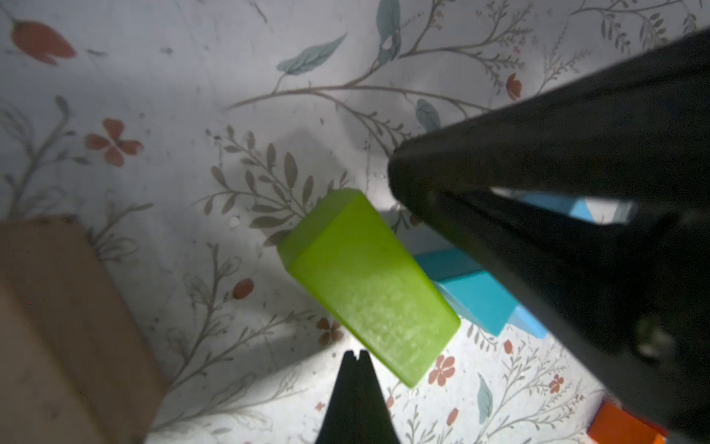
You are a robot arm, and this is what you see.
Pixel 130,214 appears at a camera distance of 7.3cm.
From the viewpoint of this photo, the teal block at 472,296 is 9.0cm away.
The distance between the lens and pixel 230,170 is 8.1cm.
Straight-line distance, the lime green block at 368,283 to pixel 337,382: 3.1cm.
